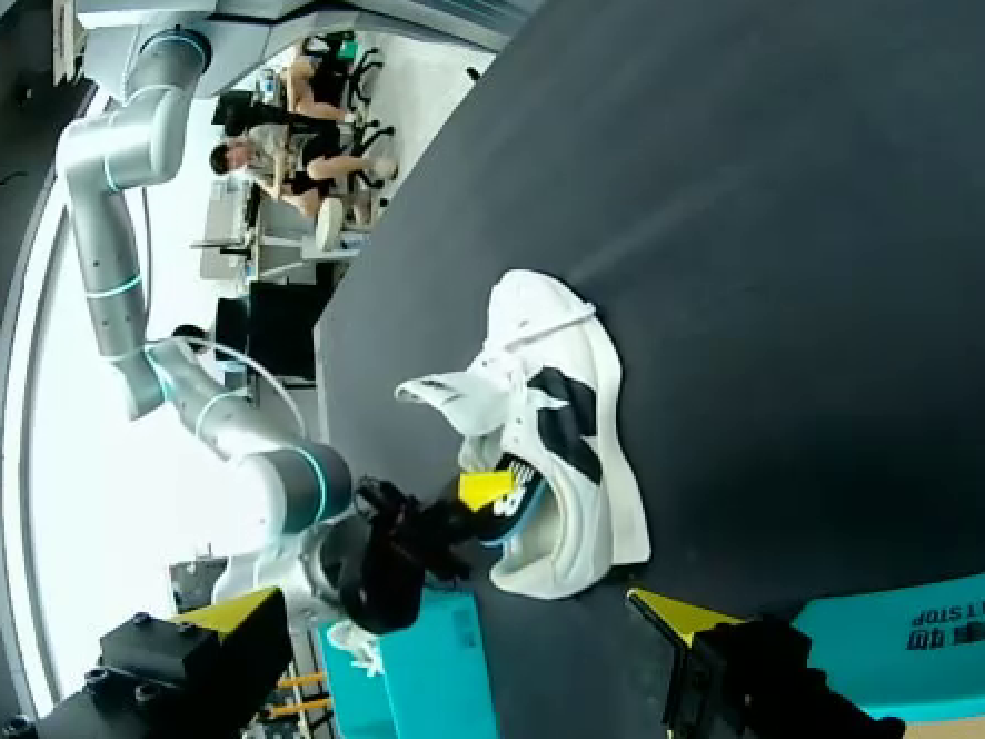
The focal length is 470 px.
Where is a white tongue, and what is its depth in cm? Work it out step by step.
Position in the image: (468, 399)
Opposite edges: (423, 377), (502, 423)
Span in pixels = √((502 - 423)² + (423 - 377)²) = 91 px
Real span ≈ 6.6 cm
Distance = focal length · real span / span in pixels = 470 · 6.6 / 91 = 34.1 cm
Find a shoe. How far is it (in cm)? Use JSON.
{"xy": [532, 408], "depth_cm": 35.3}
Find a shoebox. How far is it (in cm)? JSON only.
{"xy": [419, 720], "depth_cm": 48.7}
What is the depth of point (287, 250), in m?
3.140
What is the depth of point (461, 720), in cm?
51.3
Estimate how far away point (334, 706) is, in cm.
75.9
